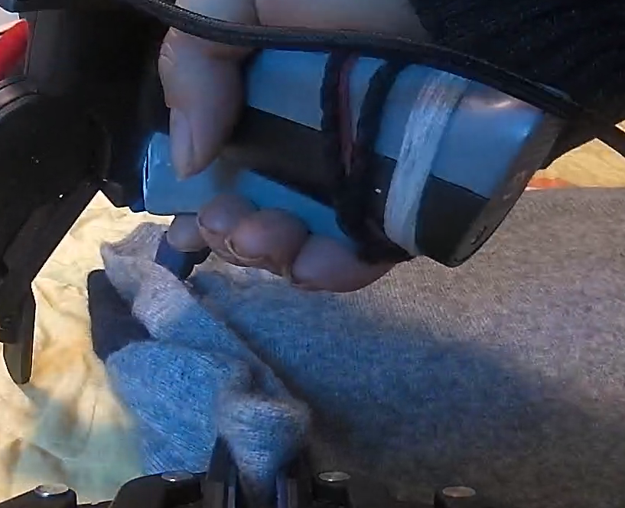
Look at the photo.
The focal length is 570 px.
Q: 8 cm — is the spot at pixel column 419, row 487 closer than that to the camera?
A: No.
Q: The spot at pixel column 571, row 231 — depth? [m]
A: 0.310 m.
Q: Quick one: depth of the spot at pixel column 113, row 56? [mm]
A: 156 mm.
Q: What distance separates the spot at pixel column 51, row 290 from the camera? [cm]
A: 31.2 cm.
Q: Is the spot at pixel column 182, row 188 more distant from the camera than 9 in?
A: No.
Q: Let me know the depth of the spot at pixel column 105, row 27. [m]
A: 0.150 m.
